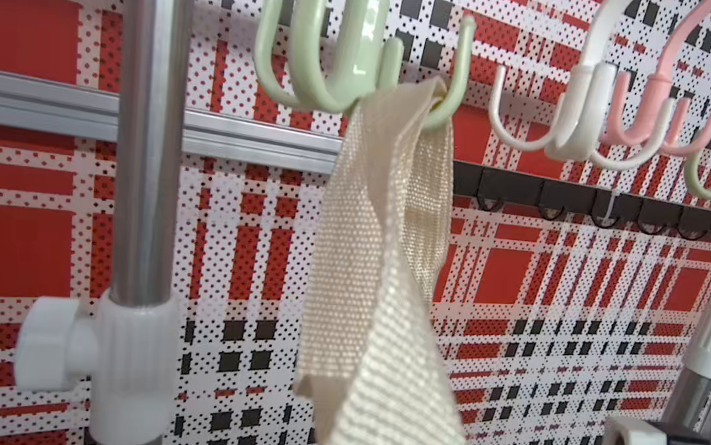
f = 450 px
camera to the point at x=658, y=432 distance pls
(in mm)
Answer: 233 millimeters
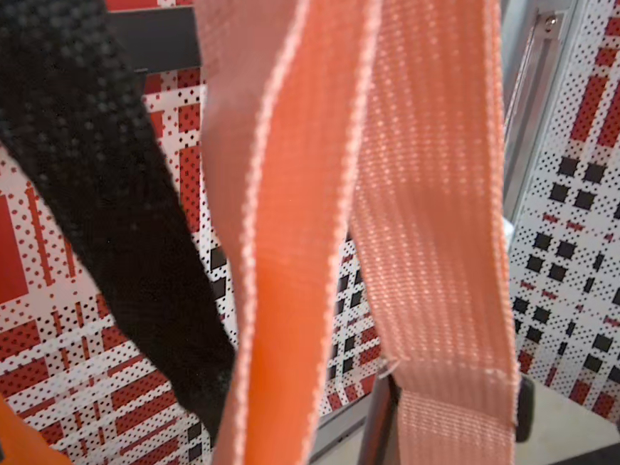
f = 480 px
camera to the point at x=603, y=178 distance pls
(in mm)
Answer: 694 millimeters
